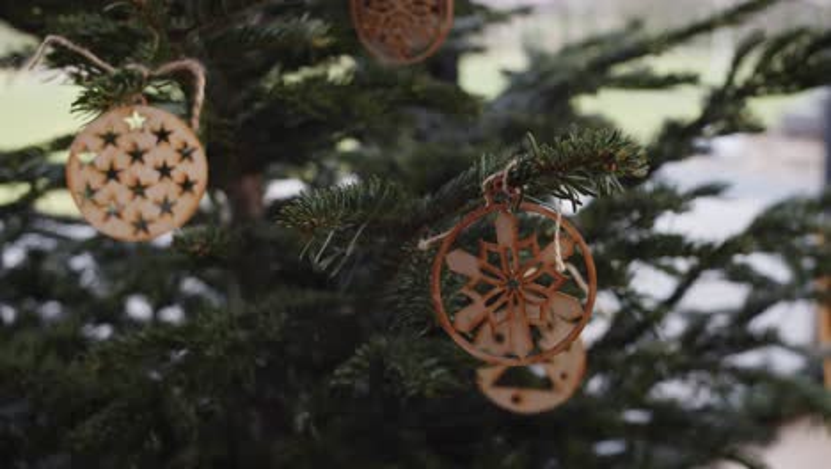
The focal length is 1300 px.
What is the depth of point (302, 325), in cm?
80.2
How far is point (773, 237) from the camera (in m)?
0.867
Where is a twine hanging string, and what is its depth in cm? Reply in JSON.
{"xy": [139, 68], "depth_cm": 62.2}
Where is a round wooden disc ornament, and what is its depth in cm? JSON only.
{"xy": [514, 283], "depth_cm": 63.5}
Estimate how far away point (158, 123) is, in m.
0.675
